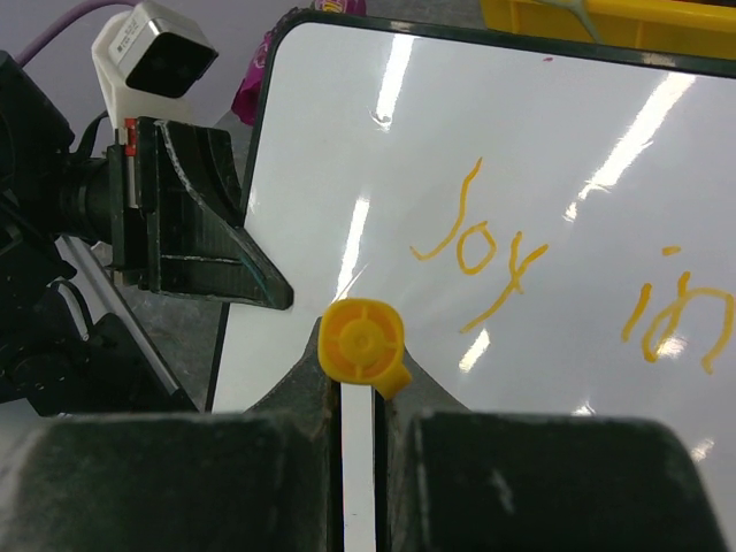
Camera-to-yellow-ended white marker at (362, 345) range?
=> 8.2 cm.
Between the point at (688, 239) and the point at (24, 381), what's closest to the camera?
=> The point at (688, 239).
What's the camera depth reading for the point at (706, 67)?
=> 15.6 cm.
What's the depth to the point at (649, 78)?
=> 16.4 cm.
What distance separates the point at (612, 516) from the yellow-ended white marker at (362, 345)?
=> 5.6 cm.
